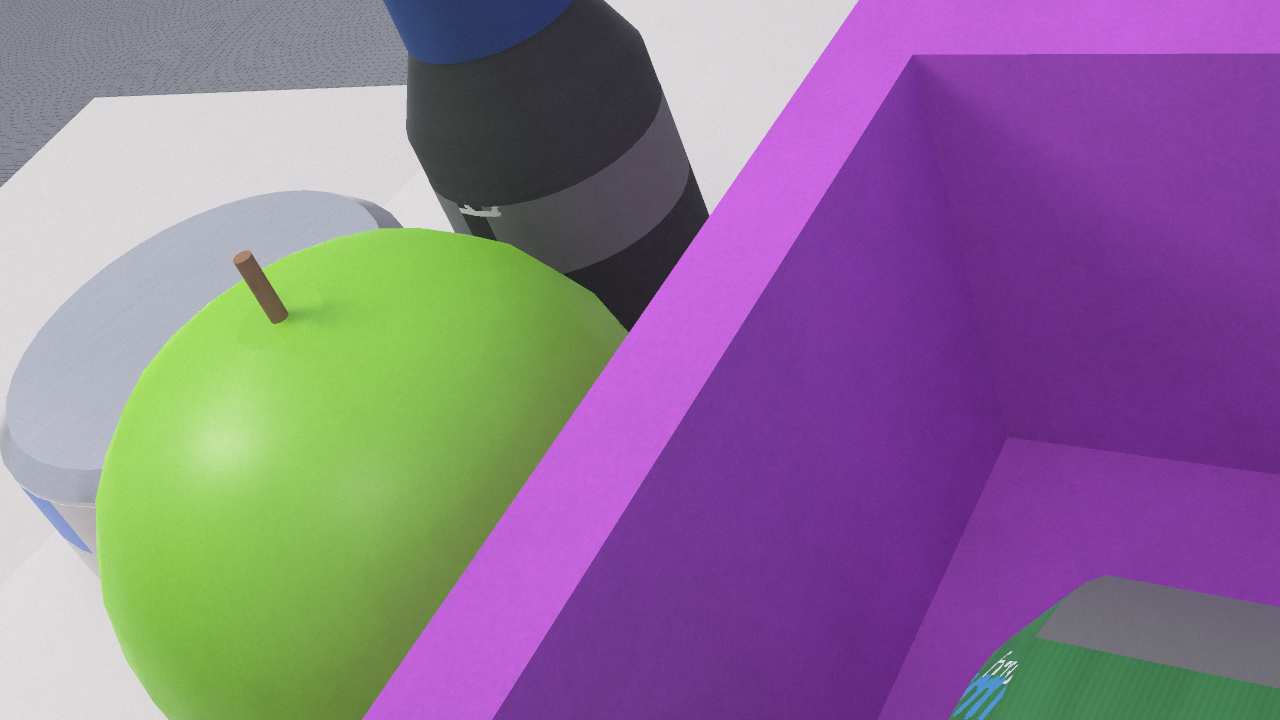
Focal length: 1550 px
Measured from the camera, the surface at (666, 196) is 26 cm away.
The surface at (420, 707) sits 15 cm from the camera.
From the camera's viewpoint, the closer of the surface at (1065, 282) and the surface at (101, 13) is the surface at (1065, 282).
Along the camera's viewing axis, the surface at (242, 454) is 19 cm out.
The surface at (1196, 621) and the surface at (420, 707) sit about 7 cm from each other.
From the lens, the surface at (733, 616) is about 18 cm away.
